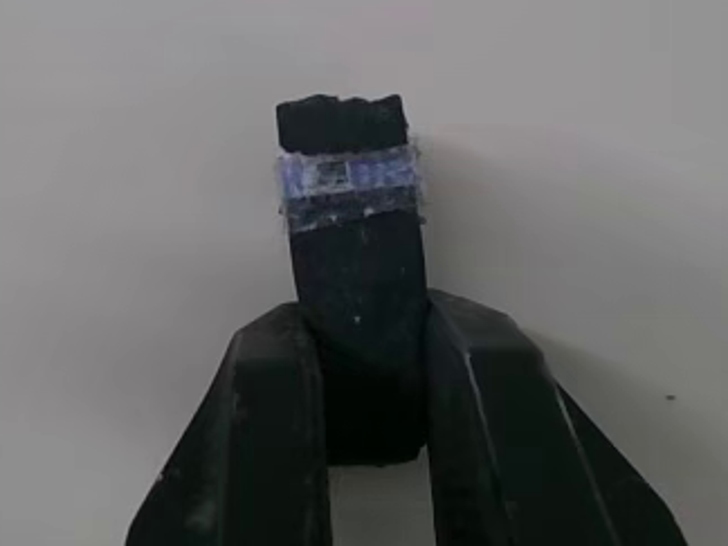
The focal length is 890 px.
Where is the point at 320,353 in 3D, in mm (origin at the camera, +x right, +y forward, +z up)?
(-5, 94, -8)

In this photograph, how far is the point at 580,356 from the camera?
114mm

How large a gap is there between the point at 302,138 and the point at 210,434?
0.04m

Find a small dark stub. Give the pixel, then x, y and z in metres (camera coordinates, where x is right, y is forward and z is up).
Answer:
(344,176), at (-0.002, 0.096, 0.010)

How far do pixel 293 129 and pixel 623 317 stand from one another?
0.05m

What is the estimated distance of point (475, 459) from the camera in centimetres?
7.3

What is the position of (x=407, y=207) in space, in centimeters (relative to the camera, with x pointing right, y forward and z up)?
(0.5, 9.6, 0.7)

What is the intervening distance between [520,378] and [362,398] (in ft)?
0.07

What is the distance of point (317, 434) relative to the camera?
0.07 metres

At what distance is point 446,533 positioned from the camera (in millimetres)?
83

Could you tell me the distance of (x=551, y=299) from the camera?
0.379ft

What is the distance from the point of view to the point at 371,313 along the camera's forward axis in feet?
0.31

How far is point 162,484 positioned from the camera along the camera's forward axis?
0.07 metres

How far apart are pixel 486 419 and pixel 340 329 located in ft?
0.08

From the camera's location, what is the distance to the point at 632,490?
0.07 metres
